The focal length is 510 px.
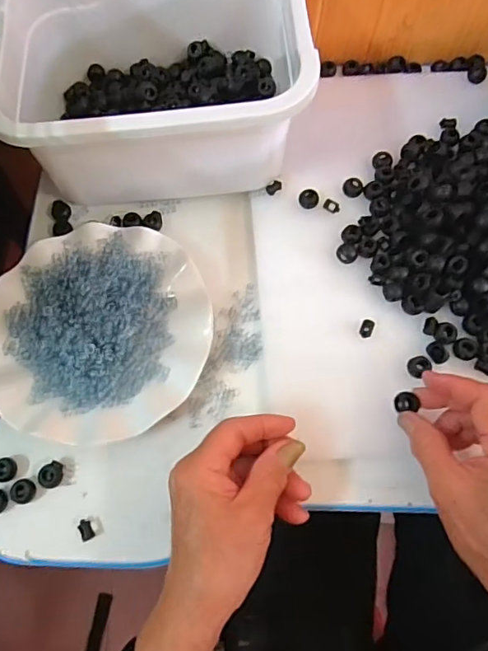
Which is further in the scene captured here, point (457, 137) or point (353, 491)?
point (457, 137)

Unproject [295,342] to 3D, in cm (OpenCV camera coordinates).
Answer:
(4.1, 1.4, 41.9)

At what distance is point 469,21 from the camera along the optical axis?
19.94 inches

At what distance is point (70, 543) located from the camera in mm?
365

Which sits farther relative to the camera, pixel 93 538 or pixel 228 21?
pixel 228 21

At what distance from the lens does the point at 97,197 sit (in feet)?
1.509

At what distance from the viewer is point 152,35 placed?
0.476 m

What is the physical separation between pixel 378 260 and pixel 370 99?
0.629 ft

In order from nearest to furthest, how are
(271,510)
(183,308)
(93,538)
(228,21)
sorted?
(271,510), (93,538), (183,308), (228,21)

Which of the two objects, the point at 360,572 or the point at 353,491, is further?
the point at 360,572

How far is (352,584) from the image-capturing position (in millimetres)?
480

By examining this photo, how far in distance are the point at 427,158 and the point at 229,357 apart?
263 mm

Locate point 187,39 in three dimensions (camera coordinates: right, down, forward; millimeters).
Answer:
(-55, -275, 479)

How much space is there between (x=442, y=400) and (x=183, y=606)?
213mm

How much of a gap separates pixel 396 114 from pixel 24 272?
38.7 centimetres

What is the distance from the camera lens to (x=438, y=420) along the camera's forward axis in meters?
0.370

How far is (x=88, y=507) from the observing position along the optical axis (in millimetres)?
374

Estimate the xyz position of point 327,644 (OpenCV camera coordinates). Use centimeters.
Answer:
(7.1, 27.3, 44.5)

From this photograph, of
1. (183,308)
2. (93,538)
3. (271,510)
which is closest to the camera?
(271,510)

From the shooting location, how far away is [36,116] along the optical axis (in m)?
0.482

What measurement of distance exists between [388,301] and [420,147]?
16.0 cm

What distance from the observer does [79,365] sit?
15.13 inches

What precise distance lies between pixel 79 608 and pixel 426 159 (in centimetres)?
96.5
